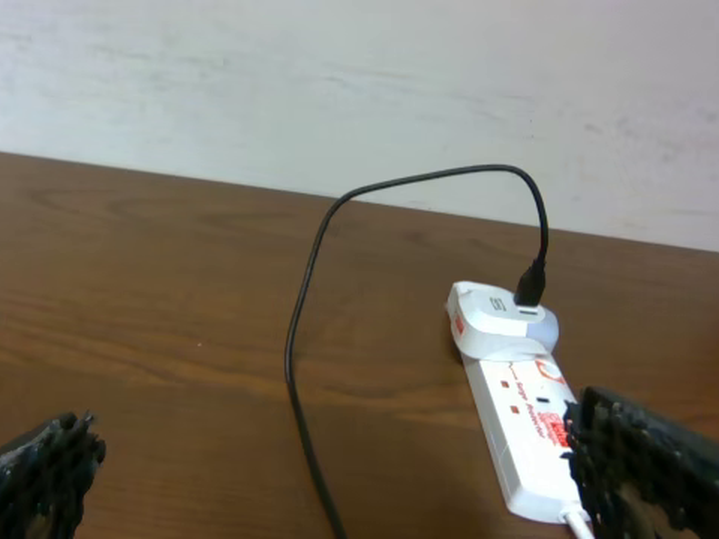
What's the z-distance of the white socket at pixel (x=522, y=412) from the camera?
314 mm.

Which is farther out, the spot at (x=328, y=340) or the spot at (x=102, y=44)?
The spot at (x=102, y=44).

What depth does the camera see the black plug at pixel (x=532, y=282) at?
355 mm.

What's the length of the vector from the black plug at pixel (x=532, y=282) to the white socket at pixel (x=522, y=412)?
92 mm.

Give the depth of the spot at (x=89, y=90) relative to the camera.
544 mm.

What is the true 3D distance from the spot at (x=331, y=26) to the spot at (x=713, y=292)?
507 mm.

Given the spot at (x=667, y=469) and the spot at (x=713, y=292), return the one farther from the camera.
The spot at (x=713, y=292).

